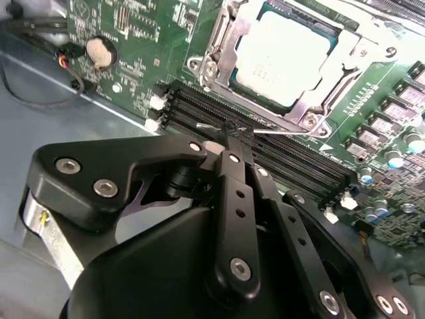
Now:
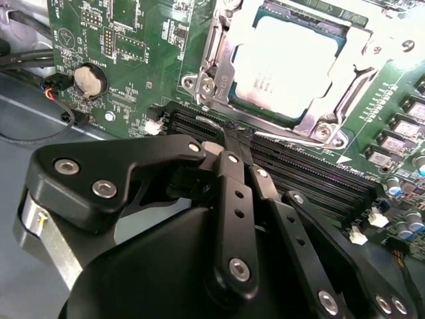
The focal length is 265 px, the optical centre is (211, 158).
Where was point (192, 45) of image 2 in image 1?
[200, 30]
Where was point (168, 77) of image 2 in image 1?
[175, 57]
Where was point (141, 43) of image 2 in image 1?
[153, 22]
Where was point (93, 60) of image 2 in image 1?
[105, 33]
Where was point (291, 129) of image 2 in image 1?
[282, 116]
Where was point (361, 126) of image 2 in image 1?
[344, 119]
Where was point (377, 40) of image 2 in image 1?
[364, 44]
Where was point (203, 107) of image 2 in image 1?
[205, 88]
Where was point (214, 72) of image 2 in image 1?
[218, 56]
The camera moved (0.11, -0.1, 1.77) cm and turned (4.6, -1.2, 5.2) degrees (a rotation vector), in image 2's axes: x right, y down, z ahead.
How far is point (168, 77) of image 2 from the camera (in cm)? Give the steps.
Match in image 1: (175, 57)
Lens distortion: small
With the camera's turn undone = (175, 57) rotated by (-4.6, 1.2, -5.2) degrees = (174, 84)
Disparity in y = 84 - 77 = 7 px, too small to triangulate
Depth by eye ≈ 16.0 cm
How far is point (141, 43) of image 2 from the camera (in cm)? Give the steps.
Match in image 1: (153, 22)
Lens distortion: small
With the camera's turn undone = (153, 22) rotated by (-4.6, 1.2, -5.2) degrees = (150, 54)
Disparity in y = 54 - 43 = 11 px
Pixels from centre = 54 - 158 = -104 px
Depth = (focal length × move down - pixels from centre × move ahead) / disparity = (265 × (-0.1) - (-104) × 1.77) / 11 = (-26.5 - (-184.08)) / 11 = 157.58 / 11 = 14.3 cm
